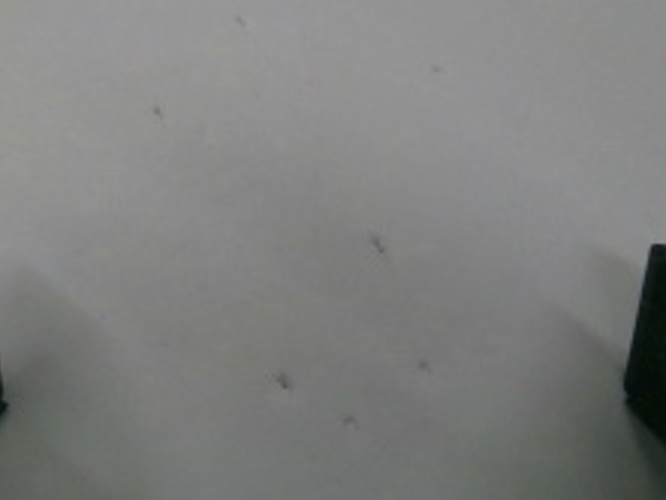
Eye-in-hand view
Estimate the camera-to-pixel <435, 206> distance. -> 11.1 centimetres
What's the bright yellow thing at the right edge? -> It's black, not yellow.
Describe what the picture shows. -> A blurry view of a plain pale grey surface with a few small dark specks scattered on it, and dark gripper parts at the left and right edges.
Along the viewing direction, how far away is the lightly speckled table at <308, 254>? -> 10.5 centimetres
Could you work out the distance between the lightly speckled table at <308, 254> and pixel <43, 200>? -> 4.5 centimetres
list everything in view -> A grey surface with small dark marks, and black gripper fingers at the left and right edges.
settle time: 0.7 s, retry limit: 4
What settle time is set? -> The settle time is 0.7 s.
